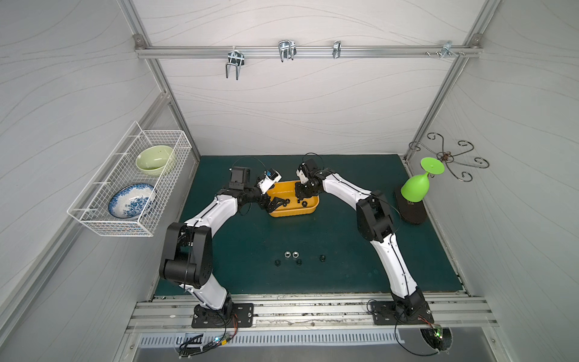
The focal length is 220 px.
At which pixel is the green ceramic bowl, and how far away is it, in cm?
(151, 160), 73.2 cm
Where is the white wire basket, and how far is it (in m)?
(131, 192), 0.649 m
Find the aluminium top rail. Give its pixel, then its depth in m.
(421, 51), 0.811 m
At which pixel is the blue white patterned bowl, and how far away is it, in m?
(131, 202), 0.655 m
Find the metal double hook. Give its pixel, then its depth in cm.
(235, 58), 79.7 cm
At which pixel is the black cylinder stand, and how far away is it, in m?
(419, 212), 0.998 m
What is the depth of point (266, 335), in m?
0.717
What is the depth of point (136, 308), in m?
0.771
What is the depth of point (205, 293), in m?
0.543
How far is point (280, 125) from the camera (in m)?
1.140
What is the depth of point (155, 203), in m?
0.616
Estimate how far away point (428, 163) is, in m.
0.750
